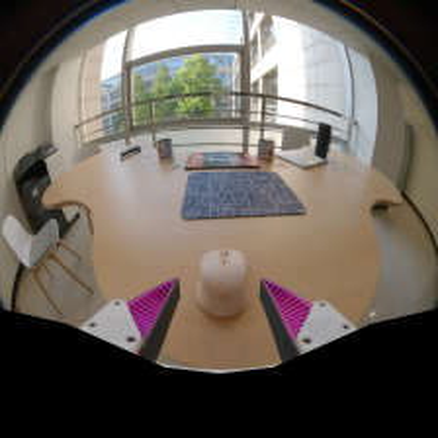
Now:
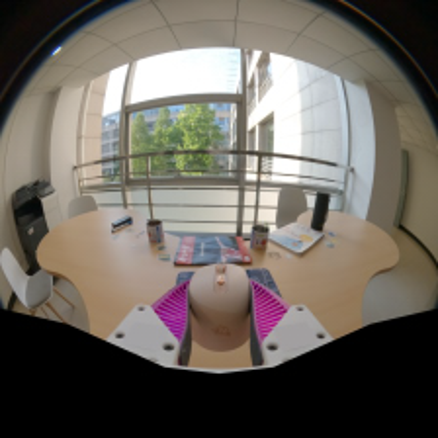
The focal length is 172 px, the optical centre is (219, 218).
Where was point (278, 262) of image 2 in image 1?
[285, 170]
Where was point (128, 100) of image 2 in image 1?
[128, 58]
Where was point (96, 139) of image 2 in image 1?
[96, 100]
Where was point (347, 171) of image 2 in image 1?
[350, 122]
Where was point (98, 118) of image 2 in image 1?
[97, 81]
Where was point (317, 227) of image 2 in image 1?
[321, 155]
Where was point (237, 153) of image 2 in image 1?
[241, 95]
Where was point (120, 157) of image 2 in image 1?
[122, 107]
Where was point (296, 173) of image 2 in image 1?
[300, 117]
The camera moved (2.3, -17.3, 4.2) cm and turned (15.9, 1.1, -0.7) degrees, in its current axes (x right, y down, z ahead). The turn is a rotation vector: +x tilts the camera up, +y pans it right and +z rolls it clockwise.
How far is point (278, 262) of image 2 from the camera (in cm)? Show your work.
Same point in image 1: (285, 170)
Lens distortion: too large to triangulate
Estimated depth ~ 59.4 cm
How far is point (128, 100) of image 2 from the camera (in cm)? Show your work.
Same point in image 1: (128, 58)
Lens distortion: too large to triangulate
Estimated depth ~ 160.5 cm
